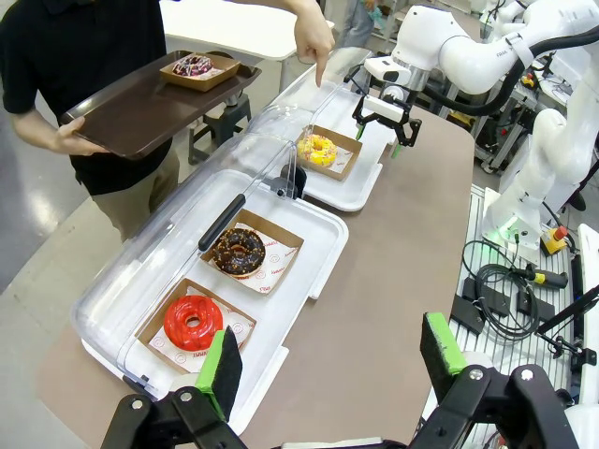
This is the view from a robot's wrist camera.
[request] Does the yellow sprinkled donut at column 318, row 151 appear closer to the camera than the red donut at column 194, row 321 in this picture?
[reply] no
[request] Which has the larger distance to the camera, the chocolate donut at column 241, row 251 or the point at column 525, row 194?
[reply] point at column 525, row 194
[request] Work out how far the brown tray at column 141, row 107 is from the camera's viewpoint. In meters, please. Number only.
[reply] 0.525
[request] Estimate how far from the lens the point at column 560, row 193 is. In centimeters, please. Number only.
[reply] 191.5
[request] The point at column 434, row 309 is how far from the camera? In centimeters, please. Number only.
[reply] 60.0
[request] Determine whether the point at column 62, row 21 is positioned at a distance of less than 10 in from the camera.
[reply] no
